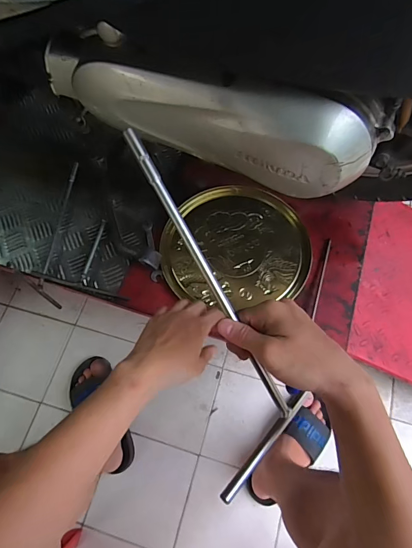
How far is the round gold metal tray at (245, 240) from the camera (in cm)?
65.2
